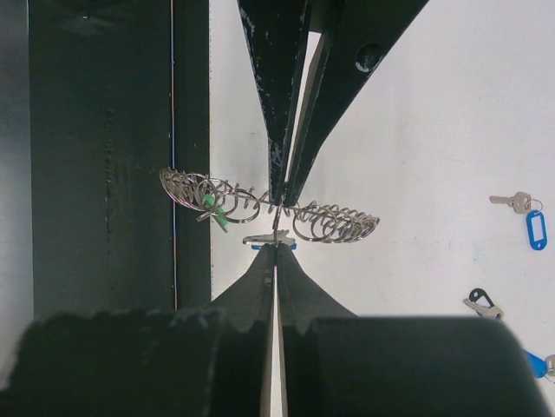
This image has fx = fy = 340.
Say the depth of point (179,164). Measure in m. Close to 0.339m.
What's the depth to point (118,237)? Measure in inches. The camera is 13.0in from point (118,237).
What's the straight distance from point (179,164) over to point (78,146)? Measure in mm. About 95mm, straight-line.
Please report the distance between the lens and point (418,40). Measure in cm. It's roughly 37.0cm from the lens.
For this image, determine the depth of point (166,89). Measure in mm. 334mm from the camera.
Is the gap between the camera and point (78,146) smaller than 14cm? no
